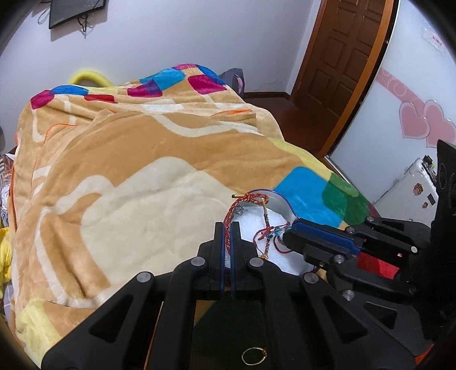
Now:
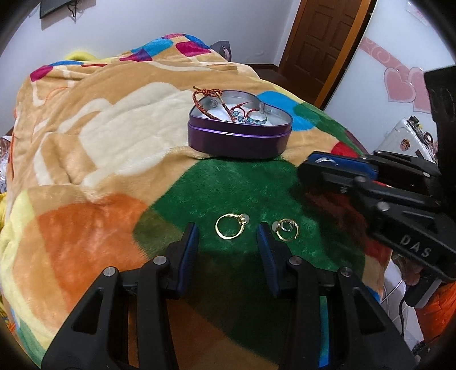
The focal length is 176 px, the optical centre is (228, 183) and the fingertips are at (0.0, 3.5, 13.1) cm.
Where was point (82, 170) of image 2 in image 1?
[94, 282]
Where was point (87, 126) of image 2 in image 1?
[88, 213]
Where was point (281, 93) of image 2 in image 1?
[307, 168]
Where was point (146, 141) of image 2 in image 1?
[162, 257]
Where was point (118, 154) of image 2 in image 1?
[132, 269]
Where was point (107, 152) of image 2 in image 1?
[118, 262]
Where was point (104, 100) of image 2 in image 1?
[105, 180]
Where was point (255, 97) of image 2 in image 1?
[287, 203]
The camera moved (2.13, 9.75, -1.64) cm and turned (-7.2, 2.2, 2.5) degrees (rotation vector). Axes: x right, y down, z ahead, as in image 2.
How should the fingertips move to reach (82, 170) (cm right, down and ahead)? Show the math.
In image 1: (94, 282)
Lens distortion: too large to triangulate
Estimated depth ≈ 13.2 cm
Right of the camera ≈ -14.8 cm
Down from the camera ≈ -1.4 cm
From the fingertips = (right, down, depth) - fingertips = (-14.8, -1.4, 13.2) - (0.0, 3.5, 13.1) = (-14.8, -4.9, 0.1) cm
Would the fingertips close on that exact spot? no
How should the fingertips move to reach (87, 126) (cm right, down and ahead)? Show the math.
In image 1: (88, 213)
Lens distortion: too large to triangulate
Estimated depth ≈ 16.3 cm
Right of the camera ≈ -18.3 cm
Down from the camera ≈ -7.4 cm
From the fingertips = (right, down, depth) - fingertips = (-18.3, -7.4, 16.3) - (0.0, 3.5, 13.1) = (-18.3, -10.9, 3.2) cm
Would the fingertips close on that exact spot? no
